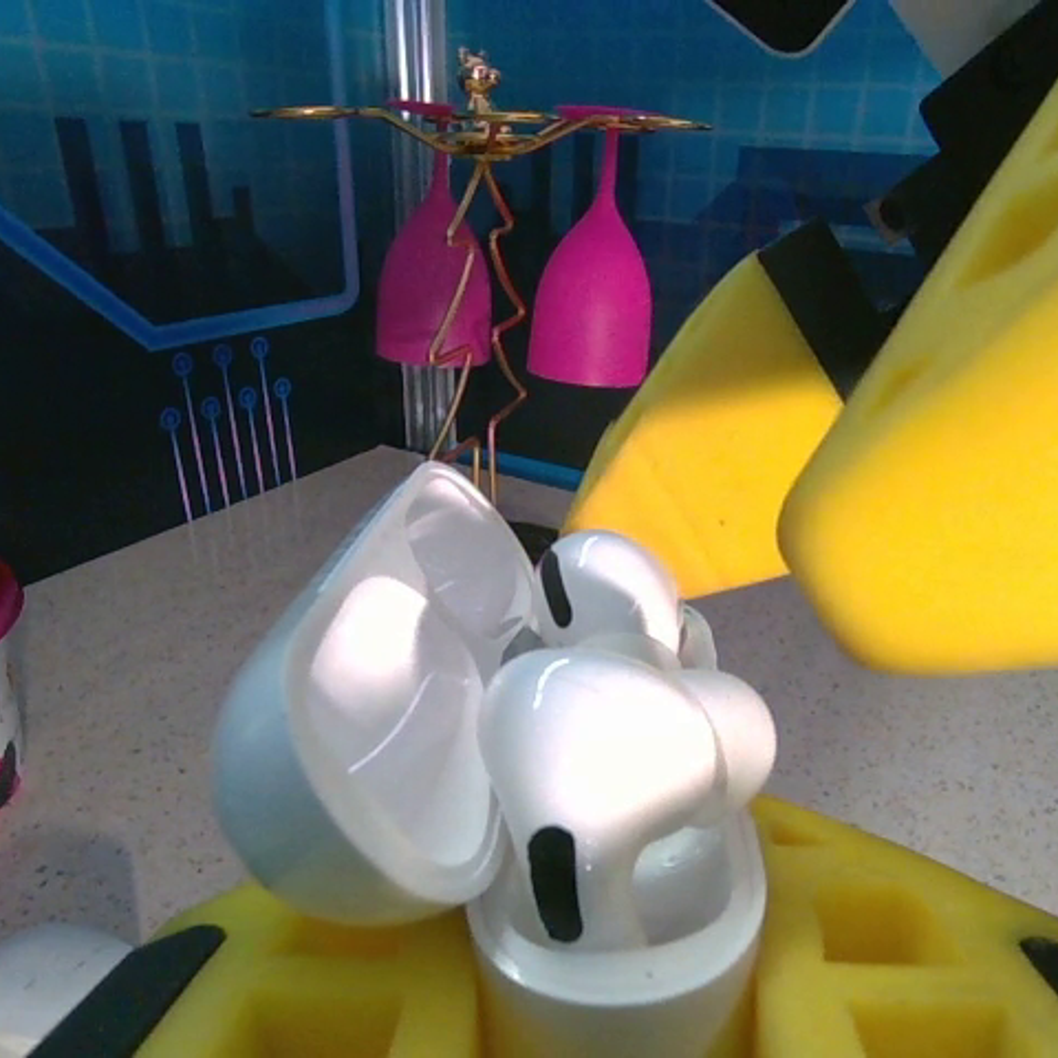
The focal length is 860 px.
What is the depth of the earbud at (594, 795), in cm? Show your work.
True span ≈ 1.7 cm
Edges: (508, 826), (718, 753)
Span in the image = √((718 − 508)² + (826 − 753)²) = 222 px
Depth = focal length × true span ÷ span in the image = 860 × 1.7 ÷ 222 = 6.6 cm
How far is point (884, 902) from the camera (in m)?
0.074
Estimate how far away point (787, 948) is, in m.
0.067
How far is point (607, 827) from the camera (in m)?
0.061
